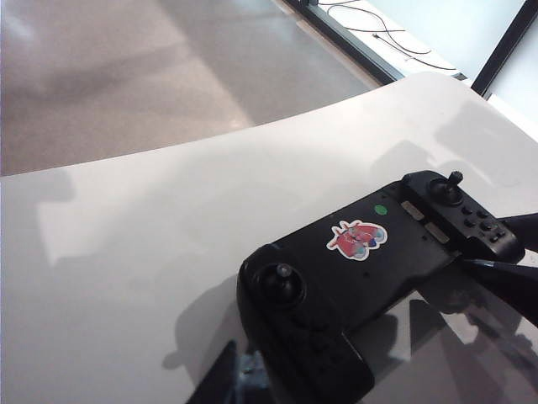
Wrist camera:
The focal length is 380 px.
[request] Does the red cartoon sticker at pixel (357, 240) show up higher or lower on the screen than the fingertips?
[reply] higher
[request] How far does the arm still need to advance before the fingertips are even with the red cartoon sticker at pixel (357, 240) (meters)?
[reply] 0.171 meters
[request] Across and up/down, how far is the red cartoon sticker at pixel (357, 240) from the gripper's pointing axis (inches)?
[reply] right 2.7 inches; down 3.3 inches
